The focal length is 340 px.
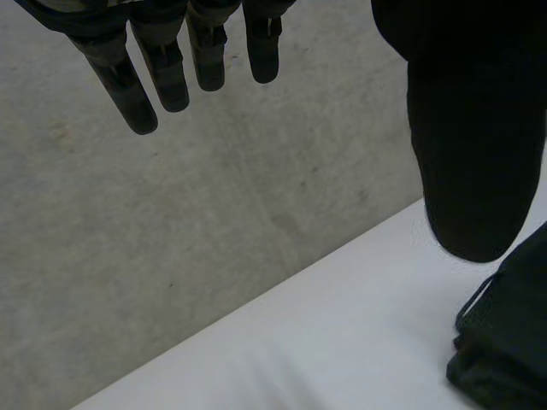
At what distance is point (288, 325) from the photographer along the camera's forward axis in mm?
485

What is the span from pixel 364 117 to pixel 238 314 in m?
0.474

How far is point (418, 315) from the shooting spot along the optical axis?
1.233ft

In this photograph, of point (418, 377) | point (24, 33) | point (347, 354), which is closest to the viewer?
point (418, 377)

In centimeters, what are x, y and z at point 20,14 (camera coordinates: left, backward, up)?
(39.1, -51.5, 30.0)

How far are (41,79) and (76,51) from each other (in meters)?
0.070

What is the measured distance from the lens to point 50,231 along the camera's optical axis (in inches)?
21.00

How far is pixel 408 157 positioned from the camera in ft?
2.458

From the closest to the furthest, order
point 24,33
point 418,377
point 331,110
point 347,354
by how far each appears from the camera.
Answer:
point 418,377 → point 347,354 → point 24,33 → point 331,110

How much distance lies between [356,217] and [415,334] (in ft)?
1.248

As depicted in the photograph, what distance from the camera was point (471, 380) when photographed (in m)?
0.244

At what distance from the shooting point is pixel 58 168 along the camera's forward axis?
0.535 meters

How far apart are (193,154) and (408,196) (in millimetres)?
474

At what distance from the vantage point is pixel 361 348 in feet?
1.207

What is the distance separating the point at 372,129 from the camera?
718 mm

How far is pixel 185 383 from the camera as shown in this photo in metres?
0.459

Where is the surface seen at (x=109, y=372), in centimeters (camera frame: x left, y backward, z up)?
(27.9, -56.3, -28.0)

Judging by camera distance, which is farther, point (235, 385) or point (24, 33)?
point (24, 33)

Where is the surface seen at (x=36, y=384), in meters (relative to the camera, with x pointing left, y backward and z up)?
(0.380, -0.531, -0.283)

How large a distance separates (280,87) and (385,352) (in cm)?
50.2

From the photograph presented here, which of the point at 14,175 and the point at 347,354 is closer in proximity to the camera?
the point at 347,354

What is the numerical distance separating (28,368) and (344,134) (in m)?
0.695
